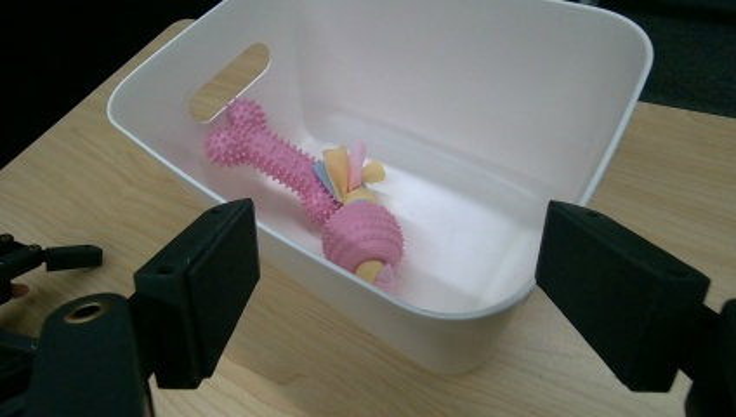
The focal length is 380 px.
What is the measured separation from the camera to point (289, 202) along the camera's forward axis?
34.4 centimetres

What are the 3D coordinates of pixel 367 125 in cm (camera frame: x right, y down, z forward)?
(0.0, -7.8, 36.0)

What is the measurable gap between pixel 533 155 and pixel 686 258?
122 millimetres

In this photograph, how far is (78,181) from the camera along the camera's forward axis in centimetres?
41.9

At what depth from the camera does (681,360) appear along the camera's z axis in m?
0.067

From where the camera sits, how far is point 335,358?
26.2cm

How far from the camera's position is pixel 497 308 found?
117 millimetres

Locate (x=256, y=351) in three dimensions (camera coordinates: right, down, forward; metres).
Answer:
(-0.082, 0.105, 0.276)

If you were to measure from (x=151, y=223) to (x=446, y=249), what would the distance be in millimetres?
281

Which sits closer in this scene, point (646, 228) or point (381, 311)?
point (381, 311)

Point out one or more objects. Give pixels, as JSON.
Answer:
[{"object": "white bin", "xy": [599, 164]}]

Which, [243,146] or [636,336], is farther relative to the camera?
[243,146]

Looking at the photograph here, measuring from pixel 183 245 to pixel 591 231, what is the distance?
0.275 ft

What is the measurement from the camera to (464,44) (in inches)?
9.73

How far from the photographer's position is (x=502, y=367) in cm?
24.0

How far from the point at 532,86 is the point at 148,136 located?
24.9 centimetres

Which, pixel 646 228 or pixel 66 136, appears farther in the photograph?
pixel 66 136

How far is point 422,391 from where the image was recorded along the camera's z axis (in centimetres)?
24.1
